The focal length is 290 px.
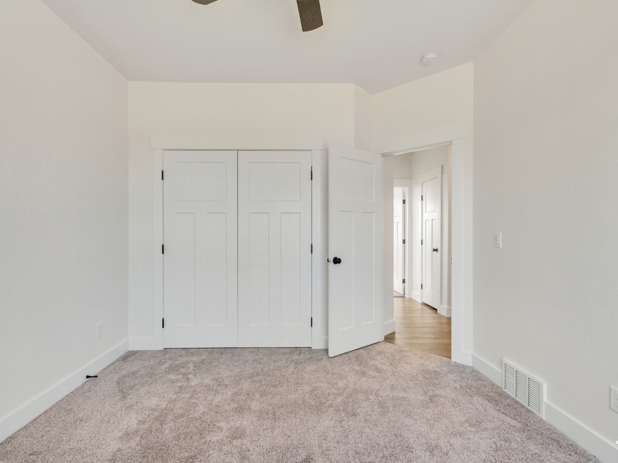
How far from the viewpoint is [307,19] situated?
5.43 ft

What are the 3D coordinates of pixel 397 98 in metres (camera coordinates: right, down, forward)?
(0.86, -1.29, 2.90)

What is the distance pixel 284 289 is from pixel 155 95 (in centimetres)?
224

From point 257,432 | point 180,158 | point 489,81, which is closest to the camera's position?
point 257,432

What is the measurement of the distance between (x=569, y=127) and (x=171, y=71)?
2.94 m

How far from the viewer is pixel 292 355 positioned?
2.62 m

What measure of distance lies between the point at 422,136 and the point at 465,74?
0.57 metres

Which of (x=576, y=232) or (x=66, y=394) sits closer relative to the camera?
(x=576, y=232)

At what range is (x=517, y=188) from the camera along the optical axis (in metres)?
2.03

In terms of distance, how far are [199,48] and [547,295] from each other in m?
2.93

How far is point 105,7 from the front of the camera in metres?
1.81

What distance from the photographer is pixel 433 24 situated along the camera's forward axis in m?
2.03

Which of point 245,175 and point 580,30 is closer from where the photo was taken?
point 580,30

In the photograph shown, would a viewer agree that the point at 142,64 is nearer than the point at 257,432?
No

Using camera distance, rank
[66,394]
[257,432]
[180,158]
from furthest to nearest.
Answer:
[180,158] → [66,394] → [257,432]

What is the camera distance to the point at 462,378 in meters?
2.25

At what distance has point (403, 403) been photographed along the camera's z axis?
1.91 m

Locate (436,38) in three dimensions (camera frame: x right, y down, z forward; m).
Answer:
(0.92, -1.40, 2.19)

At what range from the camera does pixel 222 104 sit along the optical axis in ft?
9.23

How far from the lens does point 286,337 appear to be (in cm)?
281

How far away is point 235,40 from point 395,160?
137 inches

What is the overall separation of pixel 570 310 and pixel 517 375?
617mm

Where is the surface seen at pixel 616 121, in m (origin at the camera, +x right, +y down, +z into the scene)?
(1.42, -0.51, 1.42)
